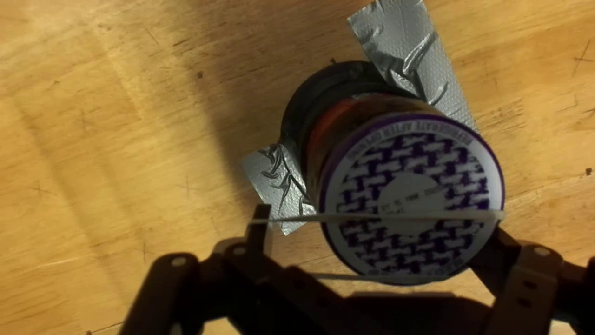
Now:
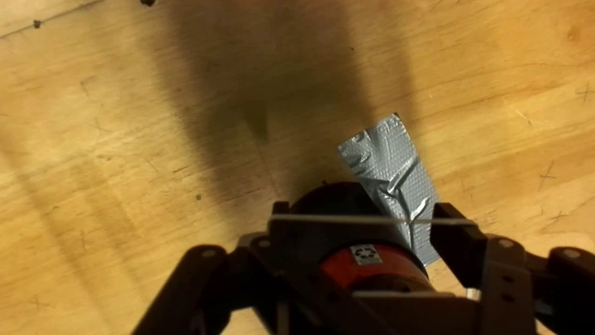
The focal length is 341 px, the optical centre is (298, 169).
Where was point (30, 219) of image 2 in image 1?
[31, 95]
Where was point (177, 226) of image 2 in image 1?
[178, 108]
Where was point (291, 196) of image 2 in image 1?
[296, 76]
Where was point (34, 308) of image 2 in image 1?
[36, 196]
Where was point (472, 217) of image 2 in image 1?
[495, 109]
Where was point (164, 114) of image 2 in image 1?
out of view
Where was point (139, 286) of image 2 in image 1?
[139, 175]
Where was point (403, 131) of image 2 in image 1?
[419, 1]
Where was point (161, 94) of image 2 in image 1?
out of view
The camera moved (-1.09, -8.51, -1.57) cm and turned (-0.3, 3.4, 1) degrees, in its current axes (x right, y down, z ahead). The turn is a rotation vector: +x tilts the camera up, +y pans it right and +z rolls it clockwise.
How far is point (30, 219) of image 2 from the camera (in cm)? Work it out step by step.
Match in image 1: (31, 95)
Lens distortion: small
With the camera's turn undone = (31, 95) rotated by (0.3, -3.4, -1) degrees = (-5, 94)
Parallax in y = 94 - 219 = -125 px
Pixels from centre = 94 - 169 = -75 px
Depth = (focal length · move down - pixels from centre · move ahead) / parallax = (341 · (-8.51) - (-75) · (-1.57)) / (-125) = (-2901.91 - 117.75) / (-125) = -3019.66 / (-125) = 24.2 cm
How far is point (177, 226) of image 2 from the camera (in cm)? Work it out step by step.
Match in image 1: (178, 108)
Lens distortion: small
With the camera's turn undone = (178, 108) rotated by (0.3, -3.4, -1) degrees = (154, 107)
Parallax in y = 107 - 226 = -119 px
Pixels from centre = 107 - 169 = -62 px
Depth = (focal length · move down - pixels from centre · move ahead) / parallax = (341 · (-8.51) - (-62) · (-1.57)) / (-119) = (-2901.91 - 97.34) / (-119) = -2999.25 / (-119) = 25.2 cm
